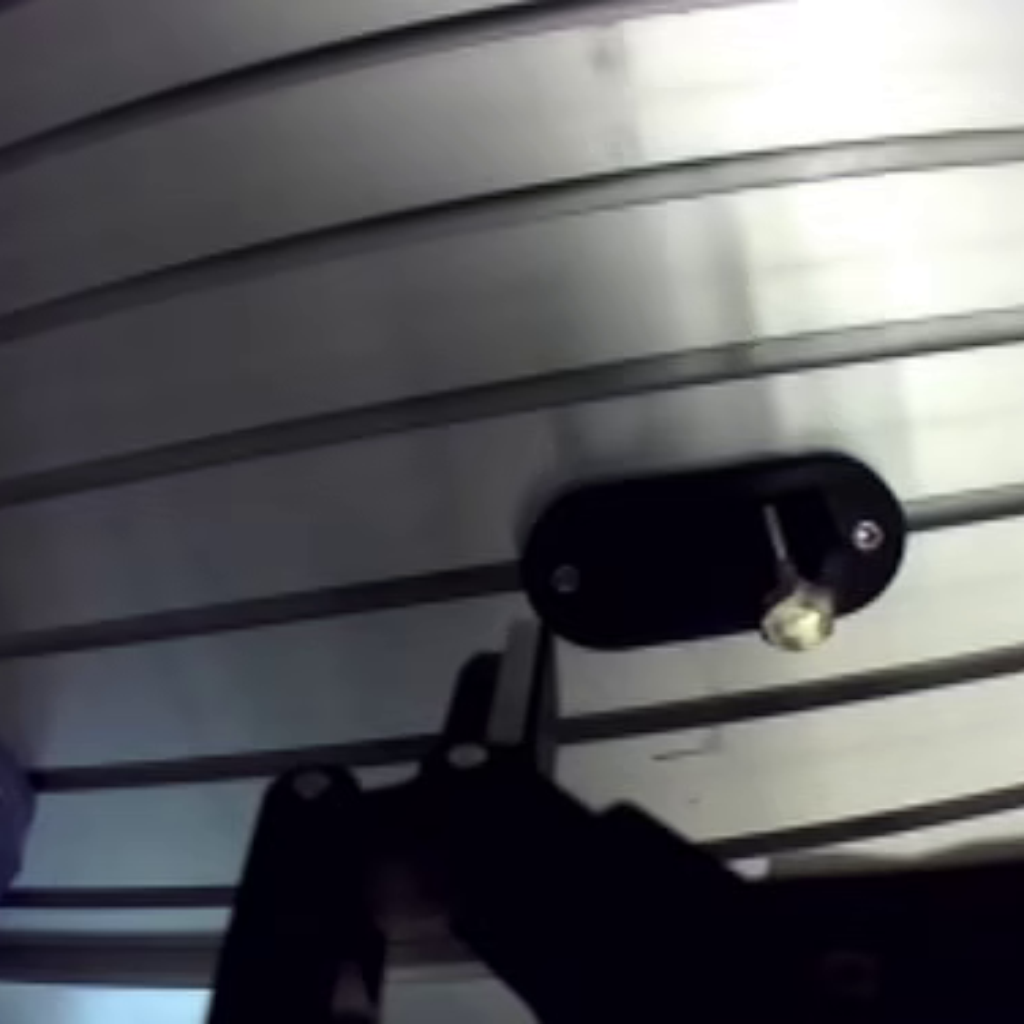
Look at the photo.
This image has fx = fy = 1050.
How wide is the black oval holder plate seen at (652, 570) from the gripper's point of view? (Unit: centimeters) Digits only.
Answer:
4.3
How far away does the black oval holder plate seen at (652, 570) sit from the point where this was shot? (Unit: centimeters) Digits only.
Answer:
27.8
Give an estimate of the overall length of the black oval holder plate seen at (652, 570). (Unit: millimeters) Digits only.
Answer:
104
